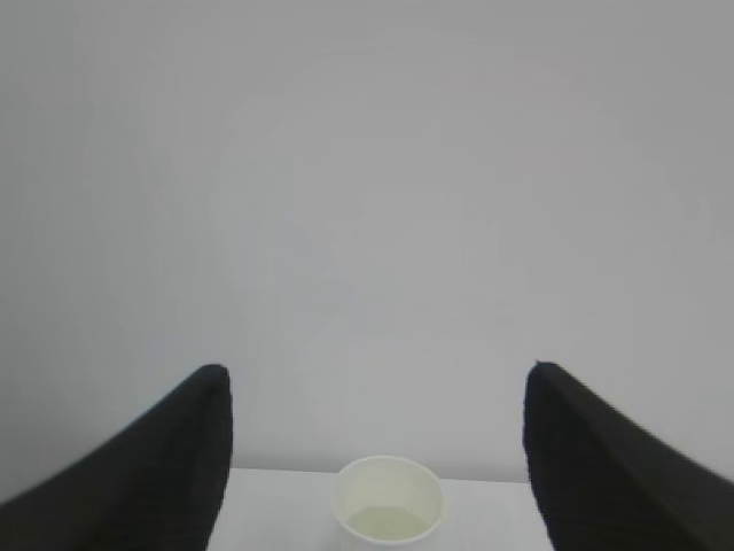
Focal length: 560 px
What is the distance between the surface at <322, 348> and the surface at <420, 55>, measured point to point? 30.0 centimeters
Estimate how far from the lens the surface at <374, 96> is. 49.6 centimeters
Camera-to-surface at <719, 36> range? 46.4 centimeters
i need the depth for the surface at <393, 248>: 54.4 centimeters
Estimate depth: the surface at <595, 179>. 51.1 centimeters
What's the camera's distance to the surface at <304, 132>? 51.1 centimeters
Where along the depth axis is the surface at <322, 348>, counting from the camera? 58.6 centimeters
